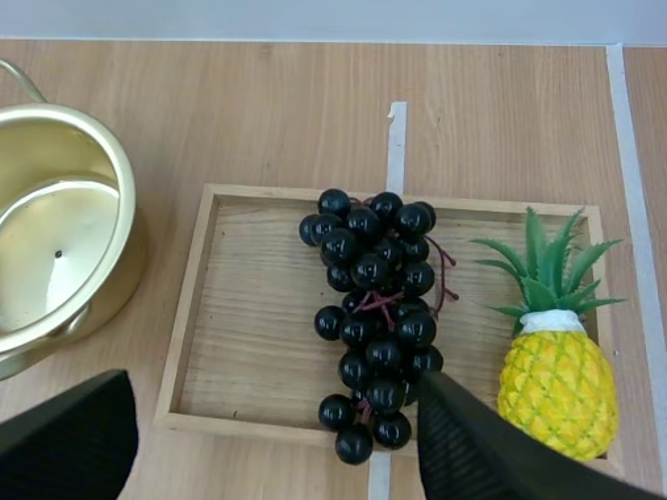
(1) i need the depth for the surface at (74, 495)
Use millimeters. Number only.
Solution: 90
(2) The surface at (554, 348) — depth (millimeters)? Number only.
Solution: 254
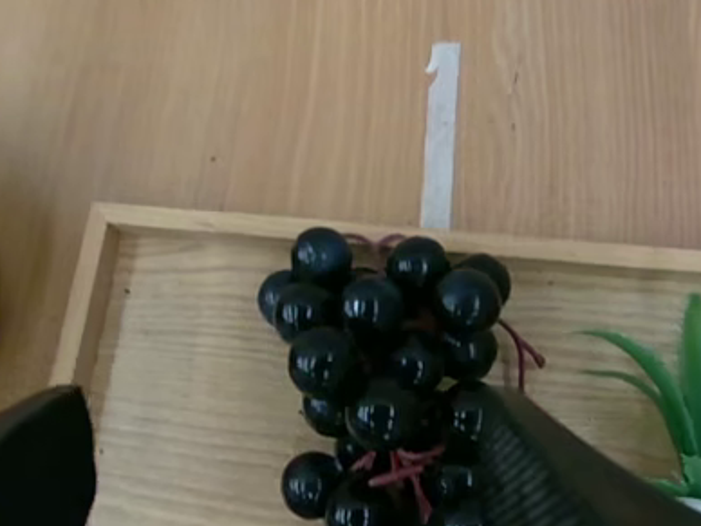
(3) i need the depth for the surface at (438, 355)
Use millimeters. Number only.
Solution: 211
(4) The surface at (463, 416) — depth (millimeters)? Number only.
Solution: 202
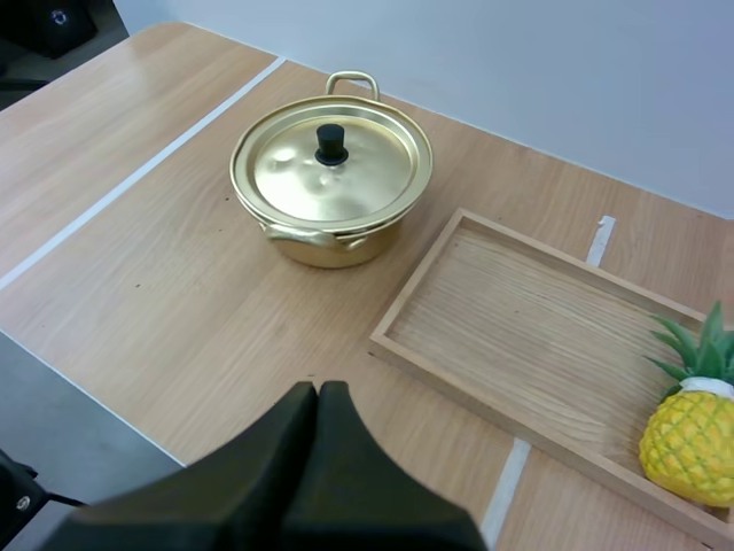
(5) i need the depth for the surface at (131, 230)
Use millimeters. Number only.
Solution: 426
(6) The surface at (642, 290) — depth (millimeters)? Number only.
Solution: 364
